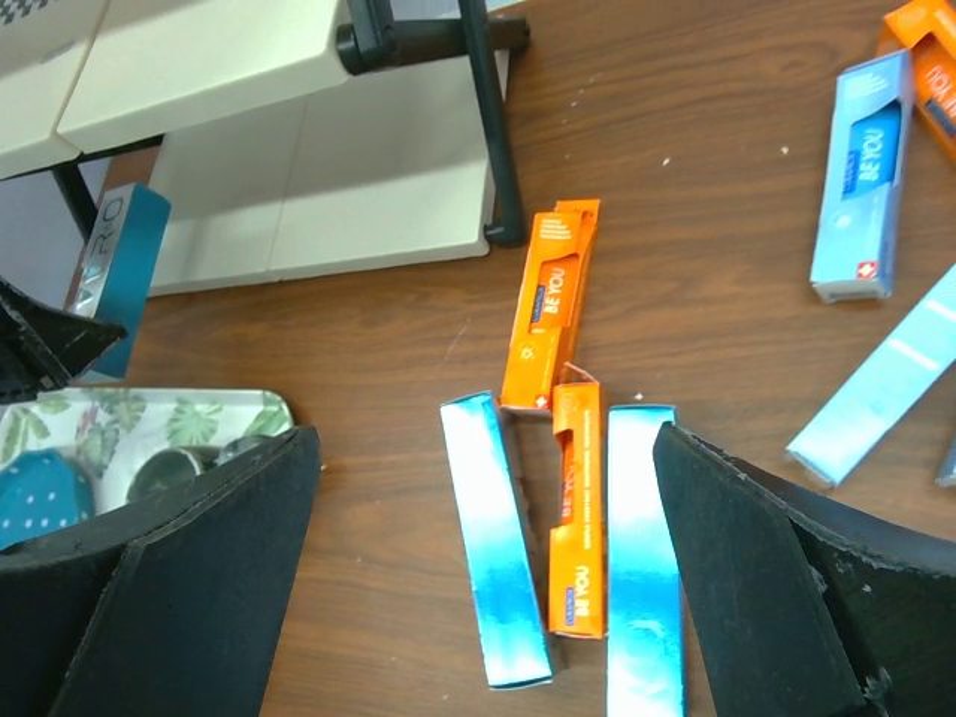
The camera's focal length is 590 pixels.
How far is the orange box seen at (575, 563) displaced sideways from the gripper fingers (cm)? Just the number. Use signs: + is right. 5.5
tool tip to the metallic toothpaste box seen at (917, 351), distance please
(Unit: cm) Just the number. 30.0
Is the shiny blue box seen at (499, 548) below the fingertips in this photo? yes
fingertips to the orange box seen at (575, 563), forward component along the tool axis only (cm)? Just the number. 5.8
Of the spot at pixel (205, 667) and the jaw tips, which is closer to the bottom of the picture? the spot at pixel (205, 667)
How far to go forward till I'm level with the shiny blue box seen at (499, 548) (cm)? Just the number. 7.0
